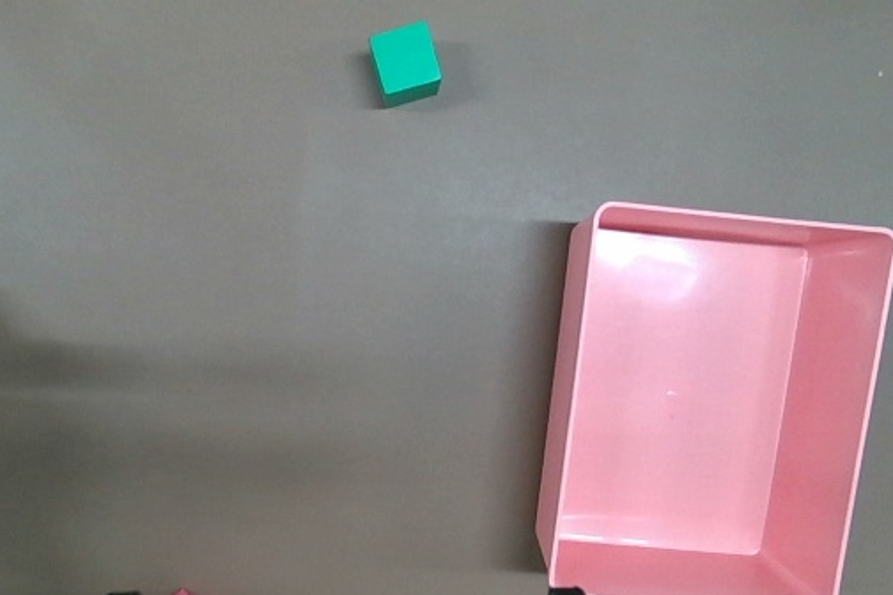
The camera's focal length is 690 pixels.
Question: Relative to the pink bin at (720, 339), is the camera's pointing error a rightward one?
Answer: no

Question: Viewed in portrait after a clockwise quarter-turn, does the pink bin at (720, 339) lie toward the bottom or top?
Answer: bottom

